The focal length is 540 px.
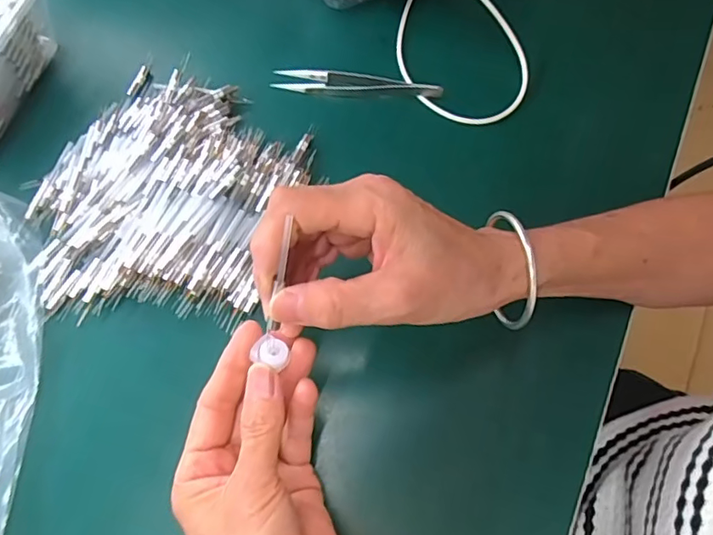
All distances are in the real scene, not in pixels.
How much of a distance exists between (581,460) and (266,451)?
0.605 ft

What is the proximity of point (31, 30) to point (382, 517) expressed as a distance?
0.40 m

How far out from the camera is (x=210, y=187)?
1.121 feet

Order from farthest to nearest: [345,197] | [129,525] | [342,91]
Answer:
[342,91], [129,525], [345,197]

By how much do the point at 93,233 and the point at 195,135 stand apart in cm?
9.2

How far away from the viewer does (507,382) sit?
324 millimetres

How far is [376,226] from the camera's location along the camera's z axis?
231mm

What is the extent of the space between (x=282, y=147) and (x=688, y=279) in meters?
0.27

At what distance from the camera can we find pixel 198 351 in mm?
329

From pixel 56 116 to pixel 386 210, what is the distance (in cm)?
32.4

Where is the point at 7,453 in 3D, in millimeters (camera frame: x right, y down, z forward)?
(-189, 100, 294)

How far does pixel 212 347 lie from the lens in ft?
1.08

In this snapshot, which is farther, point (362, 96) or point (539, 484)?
point (362, 96)

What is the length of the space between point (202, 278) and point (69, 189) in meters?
0.11

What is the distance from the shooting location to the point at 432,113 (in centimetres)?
40.2

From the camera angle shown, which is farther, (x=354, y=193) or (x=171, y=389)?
(x=171, y=389)

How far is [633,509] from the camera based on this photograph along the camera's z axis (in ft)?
1.05

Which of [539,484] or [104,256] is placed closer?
[539,484]

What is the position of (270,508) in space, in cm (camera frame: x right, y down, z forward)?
(-3.6, 10.1, 22.8)

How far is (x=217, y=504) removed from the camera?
0.24 m

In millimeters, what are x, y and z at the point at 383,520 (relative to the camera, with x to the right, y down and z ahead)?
(15, 138, 298)

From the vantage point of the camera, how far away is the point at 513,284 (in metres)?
0.26

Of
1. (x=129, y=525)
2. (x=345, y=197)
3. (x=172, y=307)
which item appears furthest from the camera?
(x=172, y=307)
